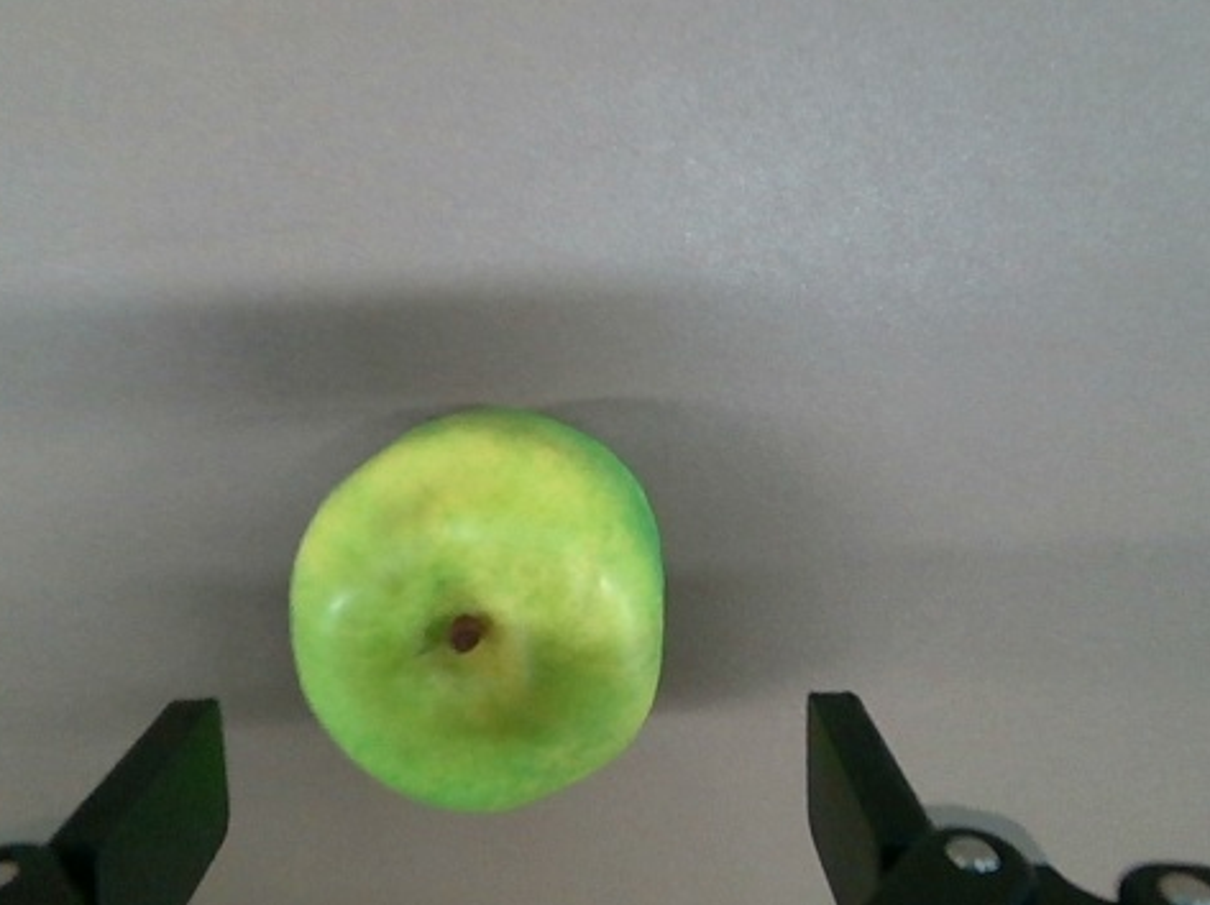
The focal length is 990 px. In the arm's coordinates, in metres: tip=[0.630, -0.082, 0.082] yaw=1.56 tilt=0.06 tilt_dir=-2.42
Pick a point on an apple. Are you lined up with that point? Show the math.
Apple: at (479, 607)
Where the gripper would land: (528, 657)
Gap right in the image ≈ -0.009 m
Gap up in the image ≈ 0.009 m
Image right, in the arm's axes = (cos(yaw), sin(yaw)) = (cos(1.56), sin(1.56)) = (0.011, 1.000)
Image up, in the arm's axes = (-sin(yaw), cos(yaw)) = (-1.000, 0.011)
Move = gap right * image right + gap up * image up = -0.009 * (0.011, 1.000) + 0.009 * (-1.000, 0.011) = (-0.009, -0.009) m
New position = tip + move = (0.630, -0.082) + (-0.009, -0.009) = (0.621, -0.091) m
Distance to move = sqrt((-0.009)^2 + (-0.009)^2) = 0.013 m
Lined up (within 0.02 m)? 0.013 < 0.02, so yes
